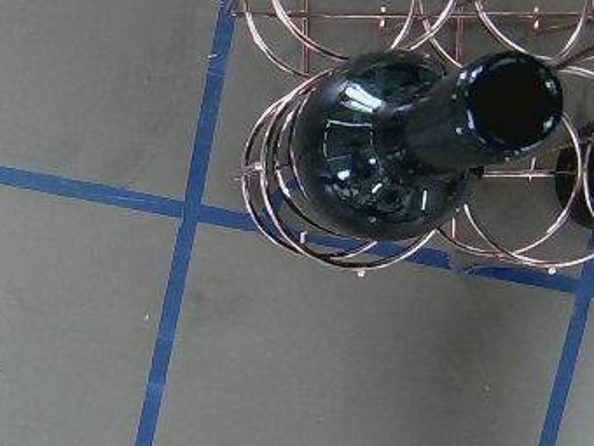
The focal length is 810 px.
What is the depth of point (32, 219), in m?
0.454
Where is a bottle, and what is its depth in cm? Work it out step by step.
Location: (397, 133)
Opposite edges: (424, 232), (427, 57)
Span in pixels = √((427 - 424)² + (232 - 57)²) = 175 px
Actual span ≈ 6.3 cm
Depth = focal length · actual span / span in pixels = 810 · 6.3 / 175 = 29.2 cm
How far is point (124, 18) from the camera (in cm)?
44.3
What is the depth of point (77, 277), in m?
0.459
